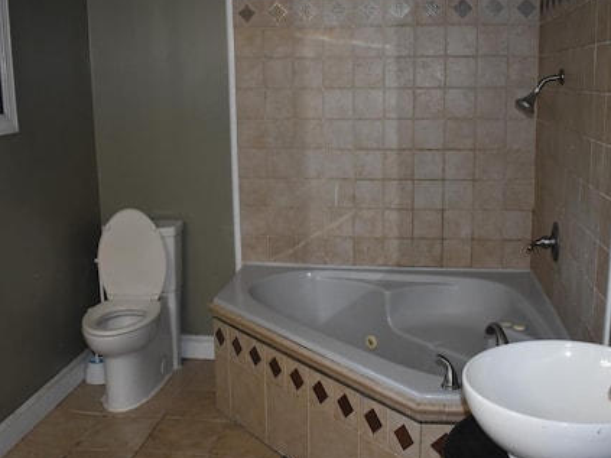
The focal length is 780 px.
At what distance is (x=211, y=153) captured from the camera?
4.08 meters

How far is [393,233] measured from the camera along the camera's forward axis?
3946 millimetres

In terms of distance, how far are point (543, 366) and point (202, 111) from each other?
2588mm

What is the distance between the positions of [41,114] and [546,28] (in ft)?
7.64

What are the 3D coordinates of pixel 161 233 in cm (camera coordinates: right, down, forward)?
(-73, 2, 400)

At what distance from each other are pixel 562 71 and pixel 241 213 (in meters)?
1.78

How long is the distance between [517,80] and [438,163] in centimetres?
54

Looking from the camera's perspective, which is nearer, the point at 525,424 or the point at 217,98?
the point at 525,424

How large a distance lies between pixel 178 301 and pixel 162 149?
31.6 inches

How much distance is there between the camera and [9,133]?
3365mm

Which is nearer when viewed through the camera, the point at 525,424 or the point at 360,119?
the point at 525,424

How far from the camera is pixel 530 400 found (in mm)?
1836

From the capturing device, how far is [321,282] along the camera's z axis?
13.0 feet

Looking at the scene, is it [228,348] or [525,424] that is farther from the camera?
[228,348]

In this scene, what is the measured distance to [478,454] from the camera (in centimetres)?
173

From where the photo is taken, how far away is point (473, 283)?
3760mm

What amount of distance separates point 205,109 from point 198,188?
42 centimetres

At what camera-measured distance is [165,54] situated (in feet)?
13.2

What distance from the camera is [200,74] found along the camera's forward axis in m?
4.00

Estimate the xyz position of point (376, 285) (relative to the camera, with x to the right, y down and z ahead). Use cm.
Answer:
(35, 28, 387)

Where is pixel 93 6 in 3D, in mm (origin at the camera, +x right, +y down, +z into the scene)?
(-1092, -1144, 4052)
